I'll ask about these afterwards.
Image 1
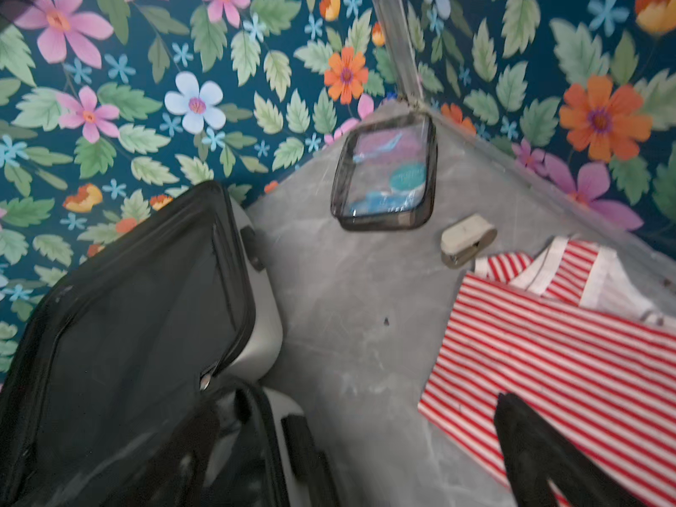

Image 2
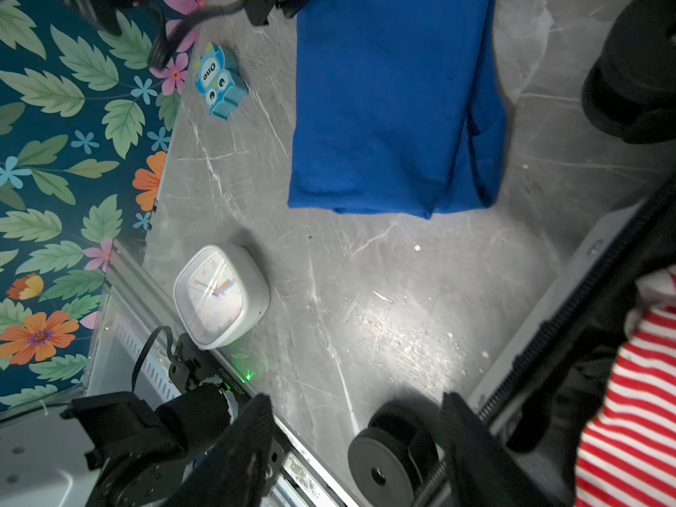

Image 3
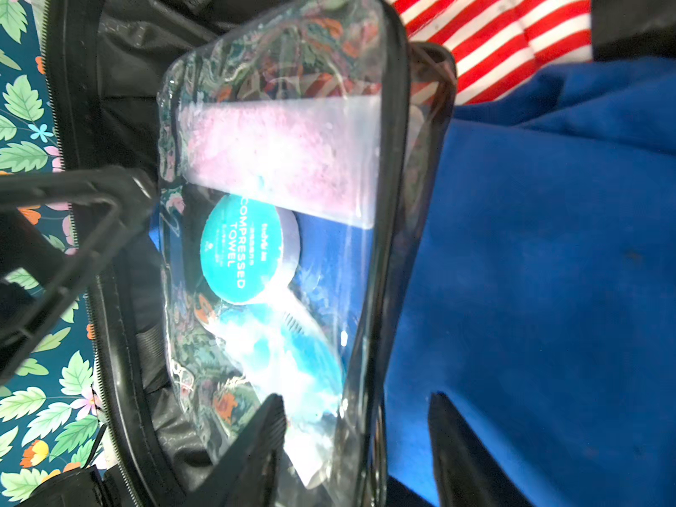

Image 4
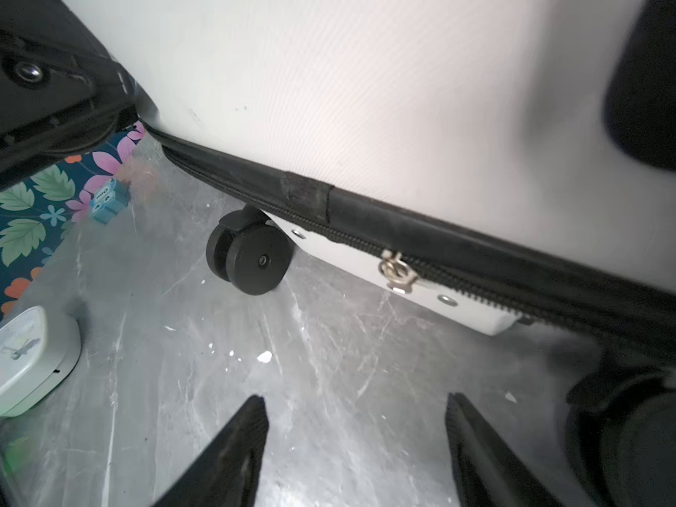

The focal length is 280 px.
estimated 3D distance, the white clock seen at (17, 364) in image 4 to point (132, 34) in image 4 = 0.363 meters.
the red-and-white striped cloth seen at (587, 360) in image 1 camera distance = 0.235 meters.
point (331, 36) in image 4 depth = 0.060 meters.
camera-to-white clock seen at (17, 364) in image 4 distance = 0.307 meters.
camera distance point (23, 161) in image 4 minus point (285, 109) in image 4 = 0.035 meters.
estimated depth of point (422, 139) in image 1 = 0.387 meters.
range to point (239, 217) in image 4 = 0.231 meters.
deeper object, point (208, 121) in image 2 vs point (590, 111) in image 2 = Point (208, 121) in image 2.
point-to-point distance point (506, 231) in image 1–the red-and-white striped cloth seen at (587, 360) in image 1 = 0.143 meters.
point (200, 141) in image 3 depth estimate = 0.135 meters.
